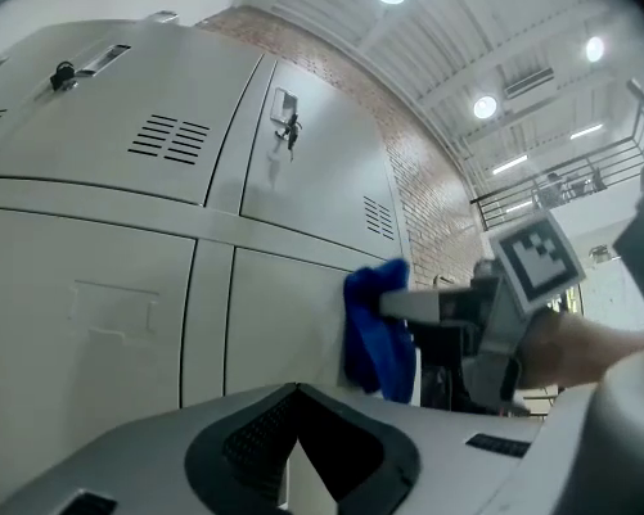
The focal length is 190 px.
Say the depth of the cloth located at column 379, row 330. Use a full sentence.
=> In this image, the depth of the cloth located at column 379, row 330 is roughly 18.5 centimetres.
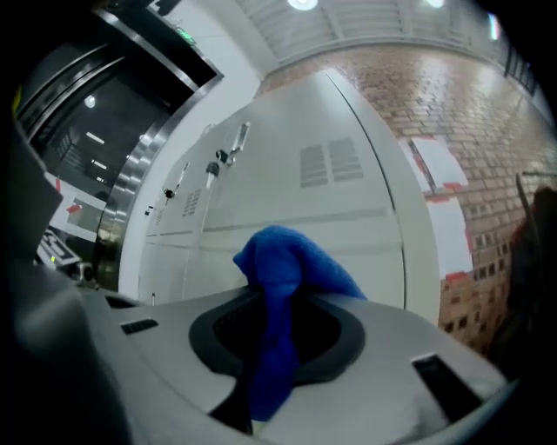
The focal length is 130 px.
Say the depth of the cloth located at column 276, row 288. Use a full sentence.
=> In this image, the depth of the cloth located at column 276, row 288 is roughly 8.8 centimetres.
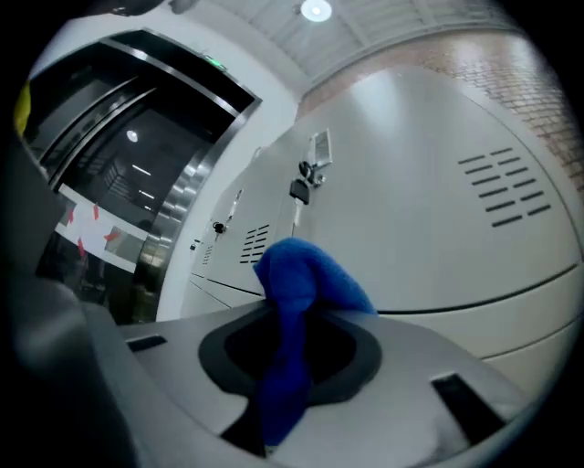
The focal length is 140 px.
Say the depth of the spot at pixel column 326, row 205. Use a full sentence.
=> In this image, the depth of the spot at pixel column 326, row 205 is roughly 14.3 centimetres.
